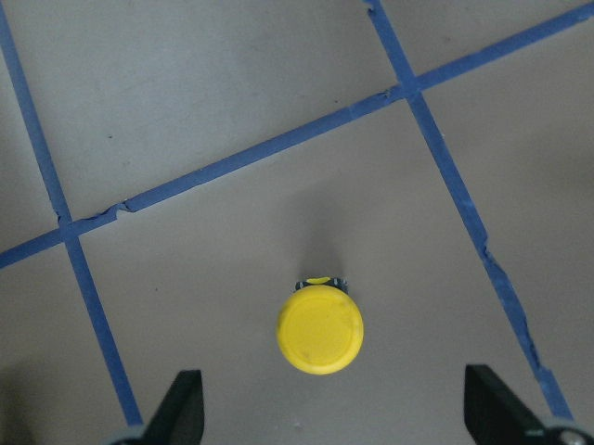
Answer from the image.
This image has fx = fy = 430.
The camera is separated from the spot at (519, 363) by 10 inches.
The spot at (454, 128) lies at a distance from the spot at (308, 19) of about 5 inches.
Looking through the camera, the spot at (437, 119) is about 10 inches away.
